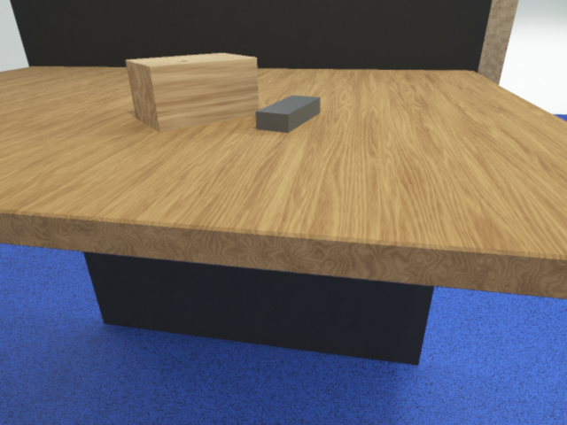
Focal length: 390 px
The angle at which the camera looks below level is 27°.
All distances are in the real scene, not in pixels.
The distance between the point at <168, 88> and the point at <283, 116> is 0.134 meters.
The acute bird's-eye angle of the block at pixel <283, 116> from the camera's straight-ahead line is 25°.
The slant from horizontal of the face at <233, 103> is 90°.
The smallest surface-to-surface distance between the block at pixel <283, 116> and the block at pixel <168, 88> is 0.031 meters.
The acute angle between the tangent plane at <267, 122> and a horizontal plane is 90°.
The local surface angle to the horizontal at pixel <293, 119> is 90°.
